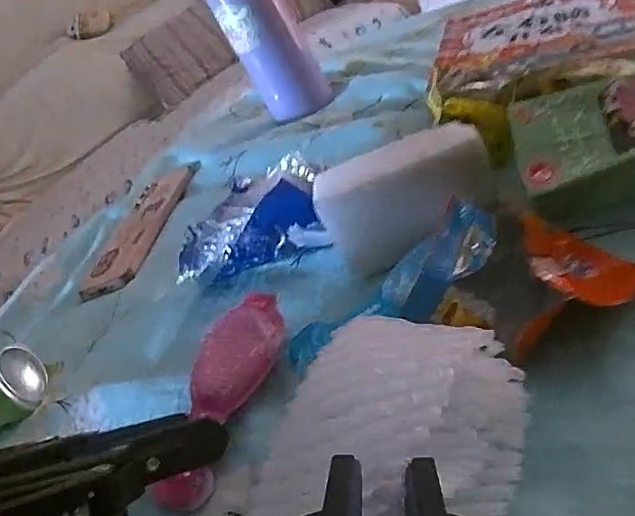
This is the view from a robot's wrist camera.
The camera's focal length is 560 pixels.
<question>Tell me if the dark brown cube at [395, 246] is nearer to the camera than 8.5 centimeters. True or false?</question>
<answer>This image doesn't seem to have a dark brown cube in it.</answer>
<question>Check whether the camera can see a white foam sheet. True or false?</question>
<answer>True</answer>
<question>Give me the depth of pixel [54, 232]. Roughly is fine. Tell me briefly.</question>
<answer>Somewhere near 140 centimeters.</answer>
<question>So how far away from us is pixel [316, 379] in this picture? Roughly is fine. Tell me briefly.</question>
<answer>Somewhere near 16 centimeters.</answer>
